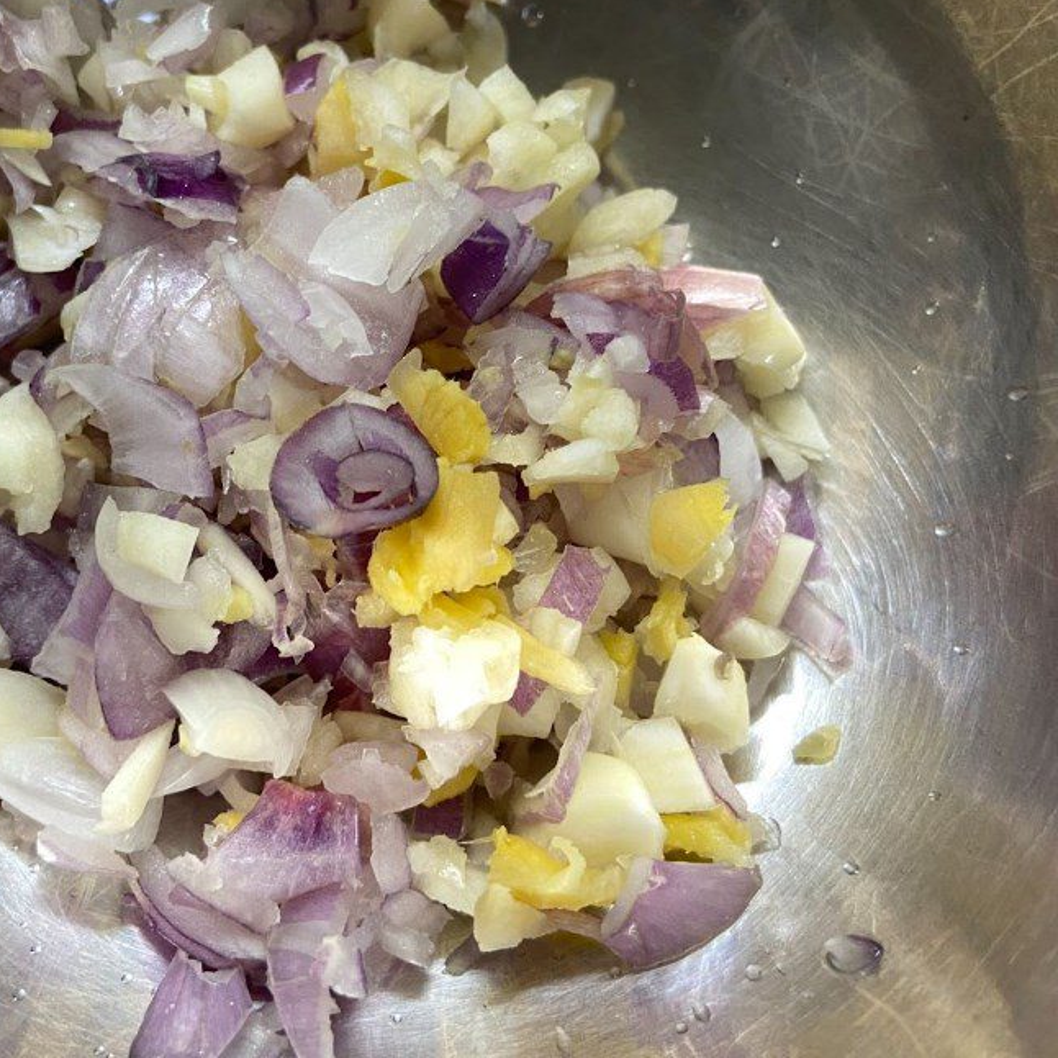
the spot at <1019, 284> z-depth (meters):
0.228
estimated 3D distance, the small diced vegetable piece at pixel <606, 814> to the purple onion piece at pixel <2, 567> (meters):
0.070
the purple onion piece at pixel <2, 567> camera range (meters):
0.215
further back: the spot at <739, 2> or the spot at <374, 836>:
spot at <739, 2>
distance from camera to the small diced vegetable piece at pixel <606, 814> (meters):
0.202
